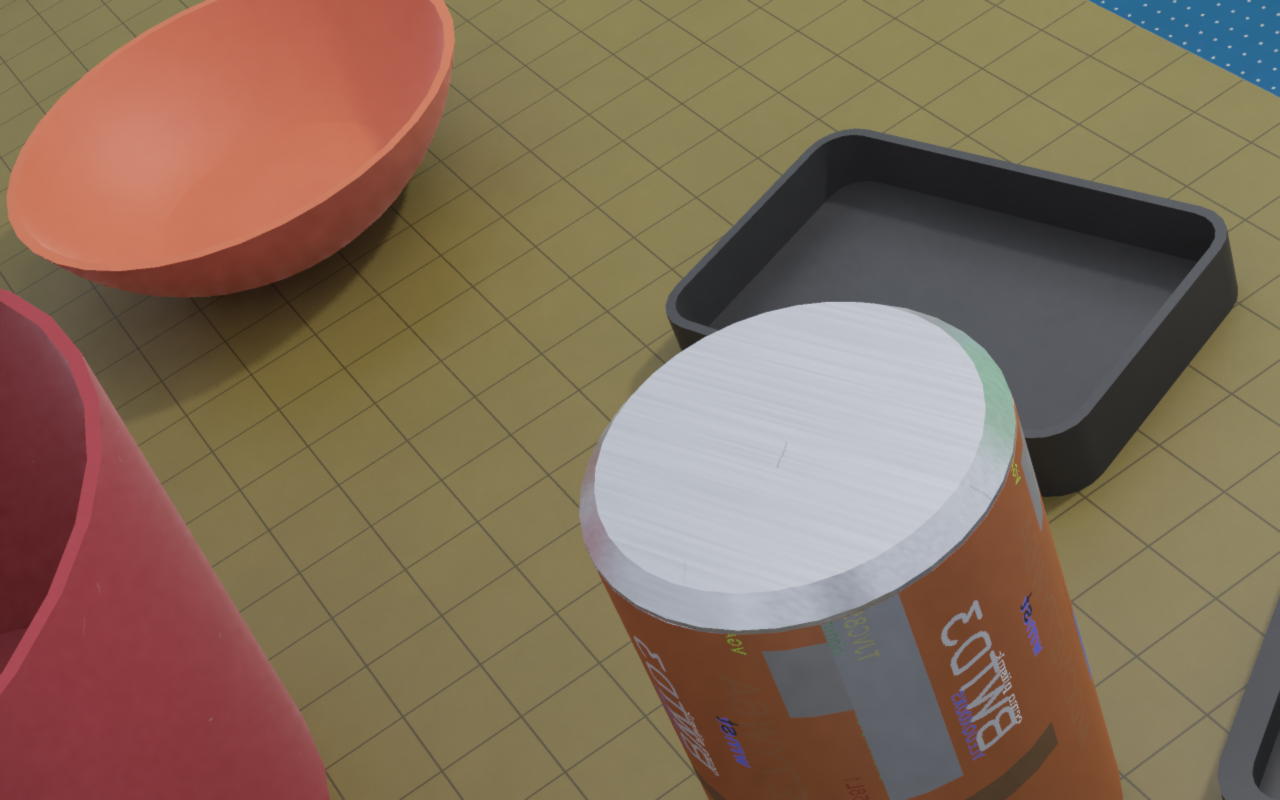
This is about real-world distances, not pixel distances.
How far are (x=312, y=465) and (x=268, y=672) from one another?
4.13 inches

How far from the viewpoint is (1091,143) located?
56.8cm

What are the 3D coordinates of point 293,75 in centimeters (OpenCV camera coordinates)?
(-10.9, -10.2, 69.3)

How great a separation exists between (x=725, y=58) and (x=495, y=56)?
0.271 ft

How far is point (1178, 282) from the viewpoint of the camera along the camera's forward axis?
515mm

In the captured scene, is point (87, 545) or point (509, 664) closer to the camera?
point (87, 545)

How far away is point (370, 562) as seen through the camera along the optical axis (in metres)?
0.539

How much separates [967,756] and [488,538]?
0.636ft

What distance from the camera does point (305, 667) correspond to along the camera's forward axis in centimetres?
51.9

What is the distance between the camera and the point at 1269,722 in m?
0.411

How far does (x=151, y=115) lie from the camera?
0.690m

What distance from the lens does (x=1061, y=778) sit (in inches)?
15.02

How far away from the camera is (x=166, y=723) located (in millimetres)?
410

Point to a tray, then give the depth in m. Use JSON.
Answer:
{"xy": [992, 269], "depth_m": 0.540}

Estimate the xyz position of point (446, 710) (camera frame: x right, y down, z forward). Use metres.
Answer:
(-0.043, 0.070, 0.494)

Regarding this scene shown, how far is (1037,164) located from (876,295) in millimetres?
60

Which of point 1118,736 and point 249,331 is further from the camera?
point 249,331

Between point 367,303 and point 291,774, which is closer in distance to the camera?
point 291,774
